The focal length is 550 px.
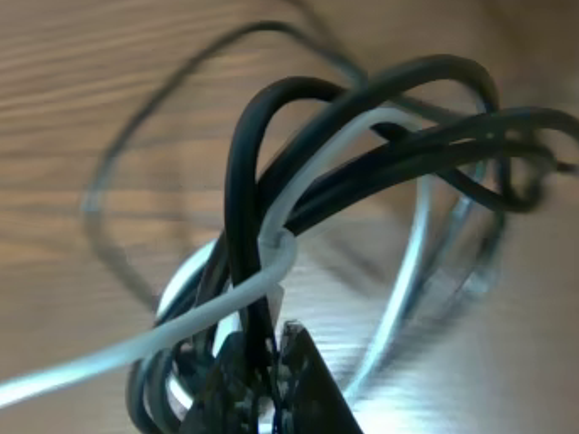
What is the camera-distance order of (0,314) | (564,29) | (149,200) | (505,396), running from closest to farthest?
(564,29), (505,396), (149,200), (0,314)

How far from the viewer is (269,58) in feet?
0.845

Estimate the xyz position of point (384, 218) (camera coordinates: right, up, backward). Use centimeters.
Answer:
(4.3, -0.1, -25.4)

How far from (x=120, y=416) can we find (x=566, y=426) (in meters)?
0.217

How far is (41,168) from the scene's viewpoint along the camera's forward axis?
11.56 inches

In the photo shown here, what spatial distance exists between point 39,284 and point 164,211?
89 mm

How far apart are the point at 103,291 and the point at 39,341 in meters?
0.053

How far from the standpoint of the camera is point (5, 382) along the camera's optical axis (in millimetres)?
313

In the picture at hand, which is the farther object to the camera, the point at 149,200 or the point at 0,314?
the point at 0,314

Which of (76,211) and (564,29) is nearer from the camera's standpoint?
(564,29)

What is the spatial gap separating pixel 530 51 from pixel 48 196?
249 mm

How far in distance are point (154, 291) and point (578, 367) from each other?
19.8 centimetres

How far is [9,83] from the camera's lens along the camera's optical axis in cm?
29.3

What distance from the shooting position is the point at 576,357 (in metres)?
0.241

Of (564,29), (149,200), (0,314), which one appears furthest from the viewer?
(0,314)

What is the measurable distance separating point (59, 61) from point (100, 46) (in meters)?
0.026

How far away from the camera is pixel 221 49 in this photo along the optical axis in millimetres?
263

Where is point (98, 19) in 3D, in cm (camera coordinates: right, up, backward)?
(-10.0, 10.4, -27.6)

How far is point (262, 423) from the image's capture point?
0.071 m

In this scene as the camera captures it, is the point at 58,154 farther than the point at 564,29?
Yes

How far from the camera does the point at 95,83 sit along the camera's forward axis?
0.281 metres

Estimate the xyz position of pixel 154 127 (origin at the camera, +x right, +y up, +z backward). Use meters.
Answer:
(-0.070, 0.046, -0.275)

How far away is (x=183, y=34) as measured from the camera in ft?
0.874
